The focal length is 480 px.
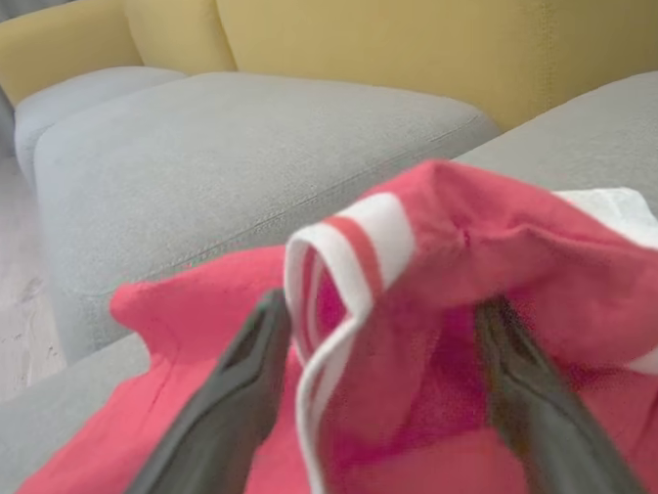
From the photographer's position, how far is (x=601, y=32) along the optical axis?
588 millimetres

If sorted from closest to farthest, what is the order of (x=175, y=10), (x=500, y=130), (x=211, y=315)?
(x=211, y=315)
(x=500, y=130)
(x=175, y=10)

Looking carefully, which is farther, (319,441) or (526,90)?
(526,90)

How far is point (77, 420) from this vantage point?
0.760 ft

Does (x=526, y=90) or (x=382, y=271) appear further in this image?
(x=526, y=90)

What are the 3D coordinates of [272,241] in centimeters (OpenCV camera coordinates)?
(-5.6, -0.6, 49.4)

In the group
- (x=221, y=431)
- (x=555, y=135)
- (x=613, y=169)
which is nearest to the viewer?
(x=221, y=431)

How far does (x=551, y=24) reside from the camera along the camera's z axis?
56.9 cm

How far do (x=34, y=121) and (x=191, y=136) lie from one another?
3.626 feet

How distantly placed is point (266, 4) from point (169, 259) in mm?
891

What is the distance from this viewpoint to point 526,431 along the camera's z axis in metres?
0.07

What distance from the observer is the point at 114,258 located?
0.48 m

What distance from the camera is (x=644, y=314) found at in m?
0.08

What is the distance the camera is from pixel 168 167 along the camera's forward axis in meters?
0.61

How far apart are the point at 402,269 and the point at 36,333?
124.6 centimetres

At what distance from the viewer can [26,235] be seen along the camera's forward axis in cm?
171.0

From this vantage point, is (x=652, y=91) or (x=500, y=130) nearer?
(x=652, y=91)

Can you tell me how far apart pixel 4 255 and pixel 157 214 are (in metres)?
1.36

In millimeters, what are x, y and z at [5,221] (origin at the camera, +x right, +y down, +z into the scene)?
(-1217, -94, 1918)

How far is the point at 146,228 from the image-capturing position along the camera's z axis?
1.640 ft

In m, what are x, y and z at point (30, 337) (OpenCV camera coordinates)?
(-0.653, 0.202, 1.103)

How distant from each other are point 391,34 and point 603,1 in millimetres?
327

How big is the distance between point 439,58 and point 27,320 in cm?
108.6
